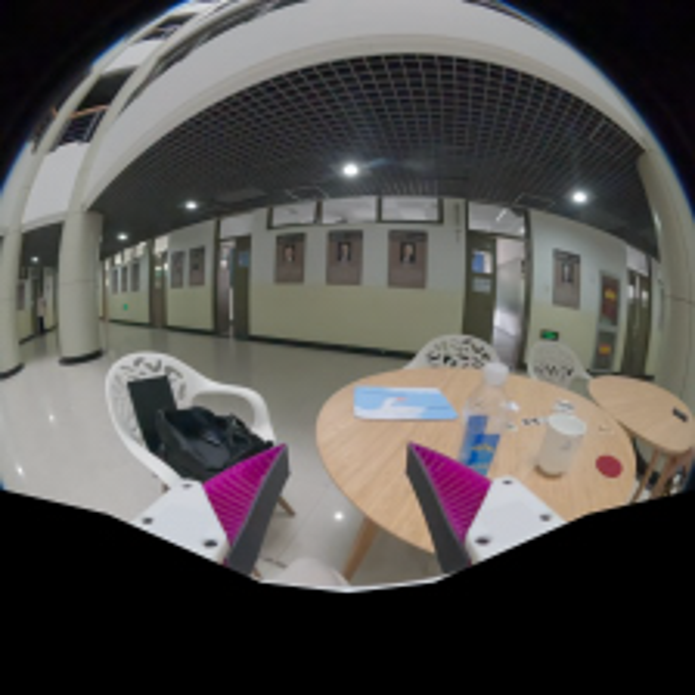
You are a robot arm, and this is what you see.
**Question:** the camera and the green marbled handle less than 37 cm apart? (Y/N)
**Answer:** I can't find the green marbled handle in this picture.

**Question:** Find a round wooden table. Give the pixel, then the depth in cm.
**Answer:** (x=398, y=457), 47.1 cm

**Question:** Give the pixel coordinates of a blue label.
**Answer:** (x=482, y=445)

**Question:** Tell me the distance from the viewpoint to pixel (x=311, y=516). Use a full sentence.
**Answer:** From the viewpoint of this photo, pixel (x=311, y=516) is 118.6 cm away.

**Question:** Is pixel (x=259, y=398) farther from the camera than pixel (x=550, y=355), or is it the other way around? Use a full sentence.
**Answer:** Of pixel (x=259, y=398) and pixel (x=550, y=355), the camera is farther from pixel (x=550, y=355).

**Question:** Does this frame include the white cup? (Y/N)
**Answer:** Y

